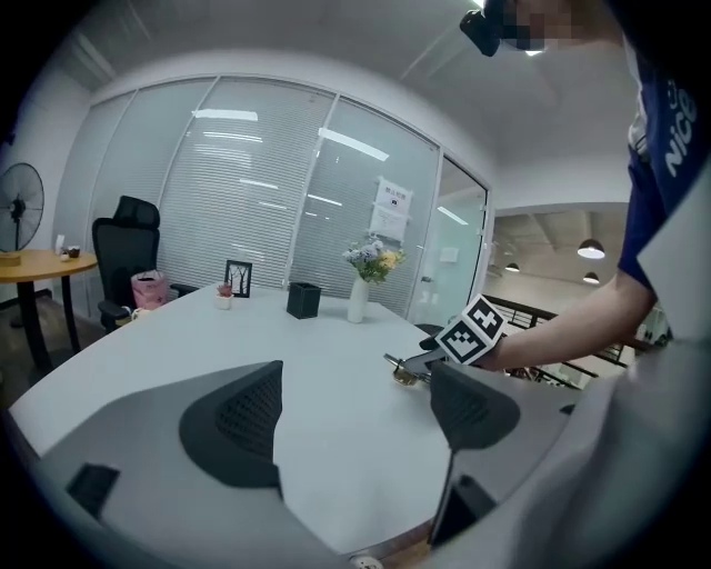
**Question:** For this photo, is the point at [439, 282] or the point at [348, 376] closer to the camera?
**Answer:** the point at [348, 376]

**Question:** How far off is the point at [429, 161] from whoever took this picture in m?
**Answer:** 1.33 metres

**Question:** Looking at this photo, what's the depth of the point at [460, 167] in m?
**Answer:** 1.49 metres

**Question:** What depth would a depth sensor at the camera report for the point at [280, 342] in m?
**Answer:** 0.39 metres

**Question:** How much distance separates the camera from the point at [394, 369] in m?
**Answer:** 0.38 metres

